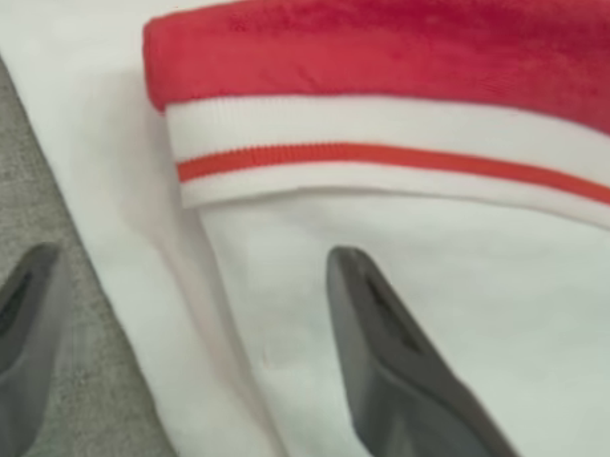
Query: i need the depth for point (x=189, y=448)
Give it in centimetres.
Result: Approximately 11.3 cm.
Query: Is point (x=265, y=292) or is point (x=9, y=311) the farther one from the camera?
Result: Point (x=265, y=292).
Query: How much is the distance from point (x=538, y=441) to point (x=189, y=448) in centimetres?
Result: Approximately 6.3 cm.
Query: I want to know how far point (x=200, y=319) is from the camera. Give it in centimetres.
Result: Approximately 11.9 cm.
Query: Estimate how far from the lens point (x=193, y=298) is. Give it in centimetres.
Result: Approximately 11.9 cm.
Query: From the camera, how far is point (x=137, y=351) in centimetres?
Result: Approximately 11.5 cm.
